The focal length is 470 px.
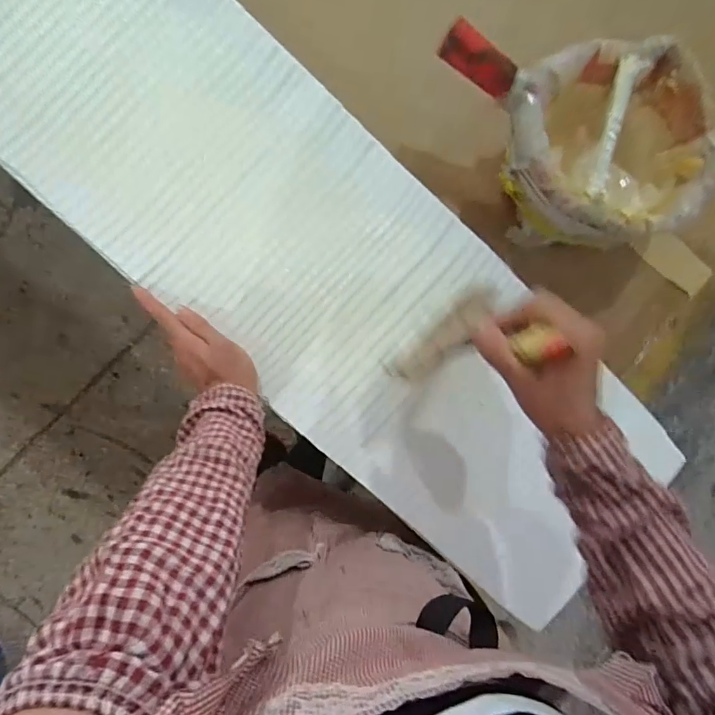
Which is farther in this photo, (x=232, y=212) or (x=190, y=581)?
(x=232, y=212)

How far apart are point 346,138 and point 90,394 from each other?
105.7 cm

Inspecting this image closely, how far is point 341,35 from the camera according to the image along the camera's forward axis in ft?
2.20

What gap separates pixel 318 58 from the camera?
0.67 metres

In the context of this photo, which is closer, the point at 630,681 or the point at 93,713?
the point at 93,713

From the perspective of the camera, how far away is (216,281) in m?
0.51

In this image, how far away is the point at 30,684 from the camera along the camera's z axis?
0.21 meters

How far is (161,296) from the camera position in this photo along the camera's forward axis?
50.5 centimetres

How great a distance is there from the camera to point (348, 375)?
0.52 m

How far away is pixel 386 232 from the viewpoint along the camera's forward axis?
51.7cm

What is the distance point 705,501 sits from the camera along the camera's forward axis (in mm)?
1460

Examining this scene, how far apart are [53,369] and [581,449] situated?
1.31 m

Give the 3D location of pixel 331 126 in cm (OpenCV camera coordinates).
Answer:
(-2.8, -25.3, 52.0)

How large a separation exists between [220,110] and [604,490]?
51.6 centimetres

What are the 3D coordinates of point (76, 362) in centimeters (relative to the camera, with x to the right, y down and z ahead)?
(-73.2, 1.5, 123.3)

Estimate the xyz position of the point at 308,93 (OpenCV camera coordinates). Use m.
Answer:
(-0.053, -0.288, 0.518)

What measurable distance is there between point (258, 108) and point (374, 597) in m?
0.50

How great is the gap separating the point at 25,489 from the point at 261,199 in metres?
1.16

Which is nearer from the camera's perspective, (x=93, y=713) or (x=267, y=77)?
(x=93, y=713)

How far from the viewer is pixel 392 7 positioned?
0.67 m

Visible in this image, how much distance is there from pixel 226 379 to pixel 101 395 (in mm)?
924

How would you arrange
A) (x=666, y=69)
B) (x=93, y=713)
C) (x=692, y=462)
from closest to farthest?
(x=93, y=713), (x=666, y=69), (x=692, y=462)

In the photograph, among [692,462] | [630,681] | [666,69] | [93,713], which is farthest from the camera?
[692,462]
